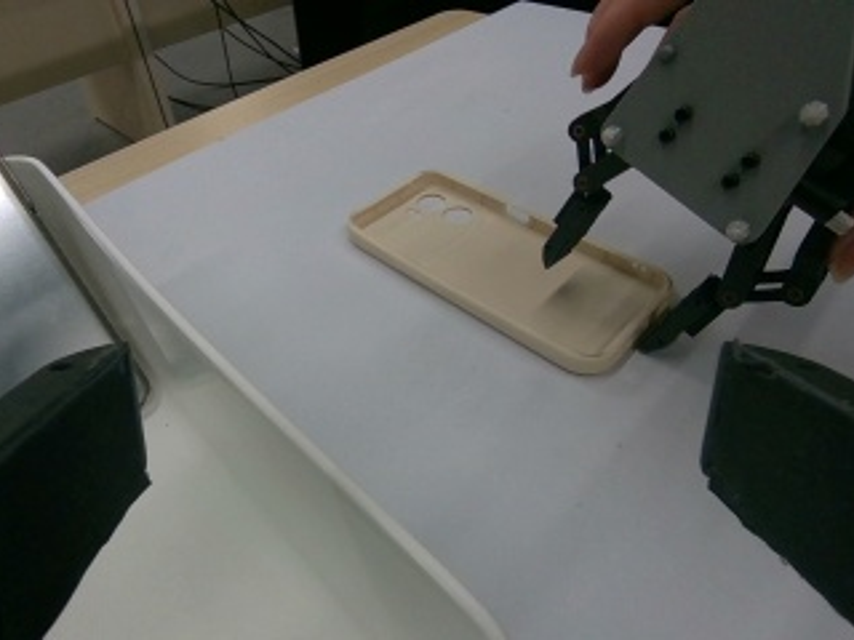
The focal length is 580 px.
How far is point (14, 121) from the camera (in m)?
2.075
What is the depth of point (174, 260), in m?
0.341
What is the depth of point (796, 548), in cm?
7.5
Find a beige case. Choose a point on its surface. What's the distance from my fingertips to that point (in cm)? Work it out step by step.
Where the fingertips would meet: pixel (424, 358), depth: about 11.4 cm
Beige case: pixel (441, 230), depth: about 34.6 cm
Forward = object depth - fingertip depth = 34.6 - 11.4 = 23.2 cm
Right of the fingertips: about 3.0 cm
Down from the fingertips: about -6.1 cm
Straight-line distance = sqrt(forward^2 + right^2 + down^2) = sqrt(23.2^2 + 3.0^2 + (-6.1)^2) = 24.2 cm
